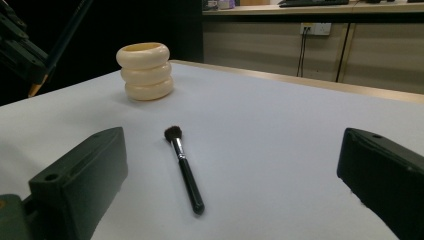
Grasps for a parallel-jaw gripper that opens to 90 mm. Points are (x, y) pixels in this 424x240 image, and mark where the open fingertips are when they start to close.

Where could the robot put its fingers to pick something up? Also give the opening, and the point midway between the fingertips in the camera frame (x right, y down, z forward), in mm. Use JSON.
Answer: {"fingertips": [[170, 169], [196, 161]], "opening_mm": 32, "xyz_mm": [-34, 55, 263]}

